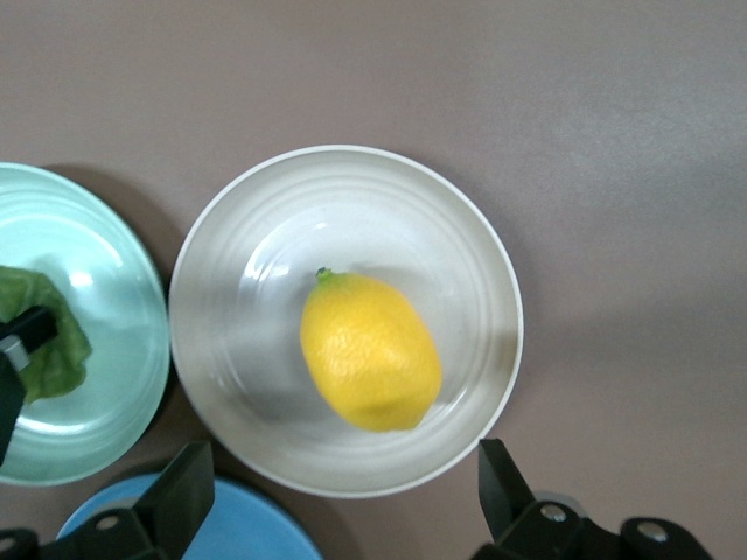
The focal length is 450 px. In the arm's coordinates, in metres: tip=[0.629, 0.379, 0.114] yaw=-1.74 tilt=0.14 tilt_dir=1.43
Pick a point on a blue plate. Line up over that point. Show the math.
Blue plate: pixel (239, 531)
Where the gripper would land: (366, 397)
Offset right in the picture ~ -0.092 m
Offset up in the picture ~ -0.114 m
Picture right, in the arm's axes = (cos(yaw), sin(yaw)) = (cos(-1.74), sin(-1.74)) = (-0.168, -0.986)
Picture up, in the arm's axes = (-sin(yaw), cos(yaw)) = (0.986, -0.168)
Move = offset right * picture right + offset up * picture up = -0.092 * (-0.168, -0.986) + (-0.114) * (0.986, -0.168) = (-0.097, 0.110) m
Target = tip + move = (0.629, 0.379) + (-0.097, 0.110) = (0.532, 0.489) m
Length of the move = sqrt((-0.097)**2 + 0.110**2) = 0.147 m
Lined up before the move (within 0.02 m)? 0.147 >= 0.02, so no
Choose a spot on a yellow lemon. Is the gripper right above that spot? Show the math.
Yellow lemon: pixel (371, 350)
Where the gripper would land: (366, 397)
Offset right in the picture ~ 0.002 m
Offset up in the picture ~ 0.023 m
Picture right, in the arm's axes = (cos(yaw), sin(yaw)) = (cos(-1.74), sin(-1.74)) = (-0.168, -0.986)
Picture up, in the arm's axes = (-sin(yaw), cos(yaw)) = (0.986, -0.168)
Move = offset right * picture right + offset up * picture up = 0.002 * (-0.168, -0.986) + 0.023 * (0.986, -0.168) = (0.022, -0.006) m
Target = tip + move = (0.629, 0.379) + (0.022, -0.006) = (0.651, 0.373) m
Length of the move = sqrt(0.022**2 + (-0.006)**2) = 0.023 m
Lined up (within 0.02 m)? 0.023 >= 0.02, so no
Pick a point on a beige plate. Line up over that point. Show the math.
Beige plate: pixel (232, 350)
Where the gripper would land: (366, 397)
Offset right in the picture ~ -0.091 m
Offset up in the picture ~ 0.005 m
Picture right, in the arm's axes = (cos(yaw), sin(yaw)) = (cos(-1.74), sin(-1.74)) = (-0.168, -0.986)
Picture up, in the arm's axes = (-sin(yaw), cos(yaw)) = (0.986, -0.168)
Move = offset right * picture right + offset up * picture up = -0.091 * (-0.168, -0.986) + 0.005 * (0.986, -0.168) = (0.020, 0.089) m
Target = tip + move = (0.629, 0.379) + (0.020, 0.089) = (0.649, 0.468) m
Length of the move = sqrt(0.020**2 + 0.089**2) = 0.091 m
Lined up before the move (within 0.02 m)? 0.091 >= 0.02, so no
